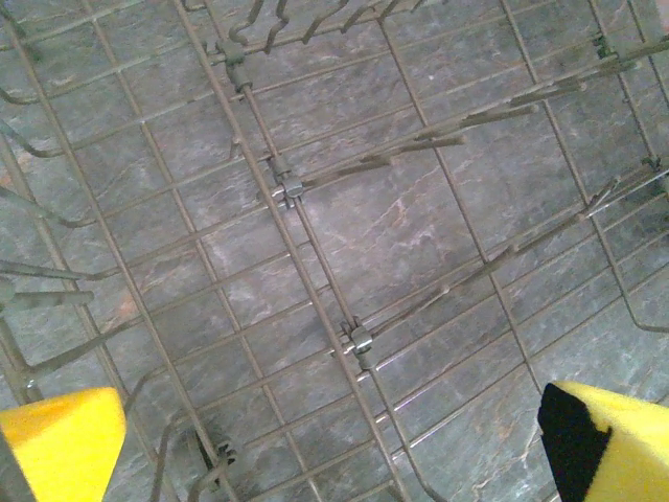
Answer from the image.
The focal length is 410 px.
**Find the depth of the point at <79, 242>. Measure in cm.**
24.2 cm

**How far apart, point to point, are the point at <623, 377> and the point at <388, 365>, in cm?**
22.8 cm

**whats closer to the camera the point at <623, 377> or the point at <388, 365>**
the point at <388, 365>

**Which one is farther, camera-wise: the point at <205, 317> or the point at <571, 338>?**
the point at <571, 338>

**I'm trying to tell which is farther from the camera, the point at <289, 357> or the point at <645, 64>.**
the point at <645, 64>

